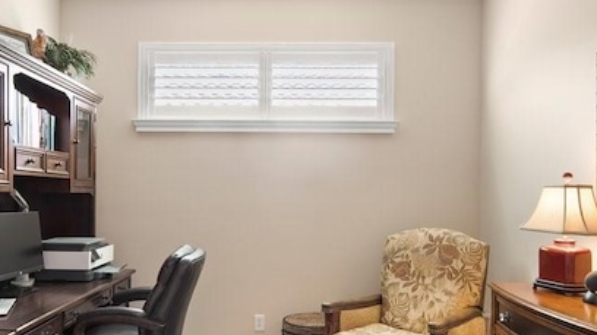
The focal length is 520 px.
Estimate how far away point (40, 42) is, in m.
3.074
